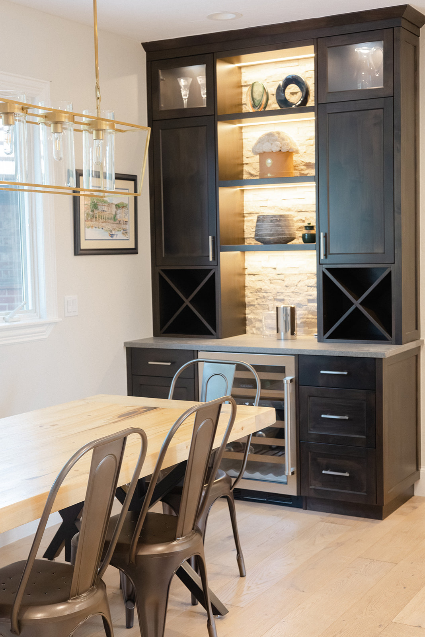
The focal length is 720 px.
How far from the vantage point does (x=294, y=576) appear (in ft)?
10.3

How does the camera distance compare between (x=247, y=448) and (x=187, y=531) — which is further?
(x=247, y=448)

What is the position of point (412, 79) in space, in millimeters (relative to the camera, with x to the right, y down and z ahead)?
(1109, -1325, 3971)

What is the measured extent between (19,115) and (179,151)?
240cm

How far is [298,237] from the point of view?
4492 millimetres

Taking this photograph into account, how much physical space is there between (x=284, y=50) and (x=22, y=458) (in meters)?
2.90

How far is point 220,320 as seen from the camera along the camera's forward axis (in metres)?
4.39

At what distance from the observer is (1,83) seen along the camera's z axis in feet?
11.4

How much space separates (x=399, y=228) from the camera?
3.84 meters

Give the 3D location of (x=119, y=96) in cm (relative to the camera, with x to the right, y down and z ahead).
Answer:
(-56, -133, 427)

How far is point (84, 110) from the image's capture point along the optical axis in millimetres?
2309

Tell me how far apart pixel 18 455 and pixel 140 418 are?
61 centimetres

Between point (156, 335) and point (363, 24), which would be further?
point (156, 335)

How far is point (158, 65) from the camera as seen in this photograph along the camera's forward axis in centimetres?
446

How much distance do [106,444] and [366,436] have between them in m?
2.23

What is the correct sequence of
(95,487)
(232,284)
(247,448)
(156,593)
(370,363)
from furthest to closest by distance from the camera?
(232,284), (370,363), (247,448), (156,593), (95,487)

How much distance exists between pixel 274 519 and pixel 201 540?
153 cm

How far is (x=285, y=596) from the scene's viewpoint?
2.94 m

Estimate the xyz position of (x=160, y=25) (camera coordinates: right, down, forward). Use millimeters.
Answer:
(-291, -1651, 4039)

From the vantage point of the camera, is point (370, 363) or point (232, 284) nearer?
point (370, 363)

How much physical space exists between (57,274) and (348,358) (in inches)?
63.9

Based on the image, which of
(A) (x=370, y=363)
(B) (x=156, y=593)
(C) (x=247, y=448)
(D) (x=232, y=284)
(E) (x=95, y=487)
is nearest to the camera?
(E) (x=95, y=487)

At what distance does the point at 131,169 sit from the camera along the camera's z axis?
439 centimetres
